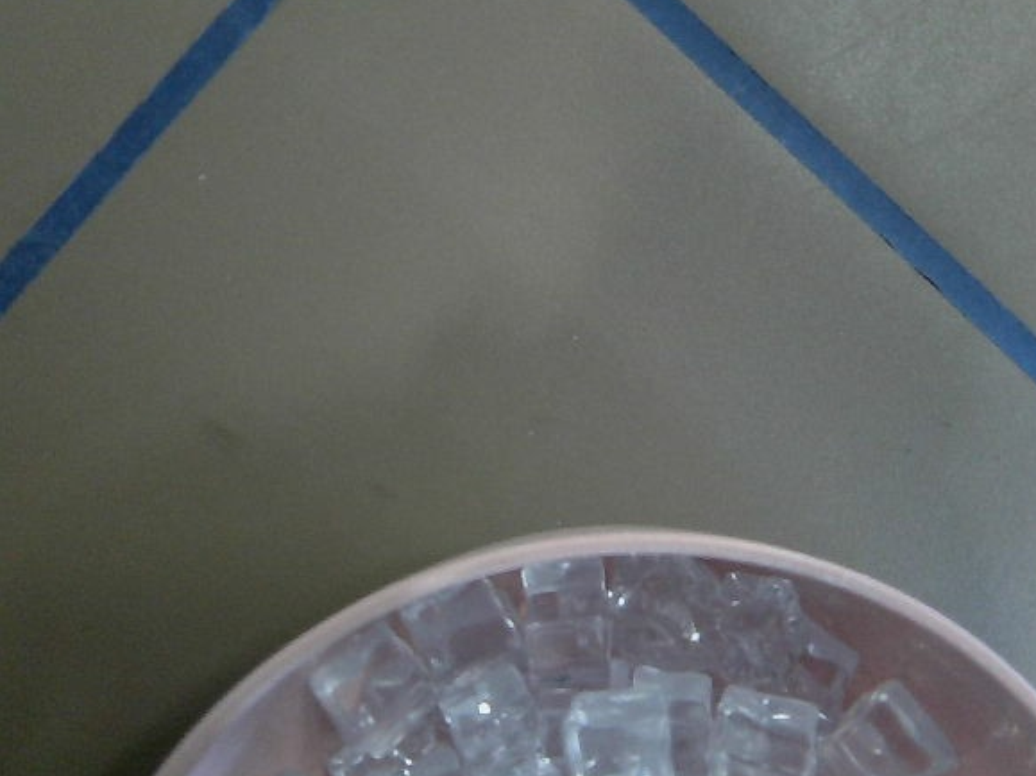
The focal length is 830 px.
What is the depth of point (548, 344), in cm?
23.7
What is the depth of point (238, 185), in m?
0.230
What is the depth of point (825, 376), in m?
0.242
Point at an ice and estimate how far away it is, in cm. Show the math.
Position in the image: (768, 732)
Endpoints: (715, 748), (815, 759)
Size in the image = sqrt((815 - 715)**2 + (759 - 748)**2) = 101 px
Physical size ~ 2.4 cm
Distance from the camera = focal length * physical size / size in the image = 830 * 2.4 / 101 = 19.7 cm
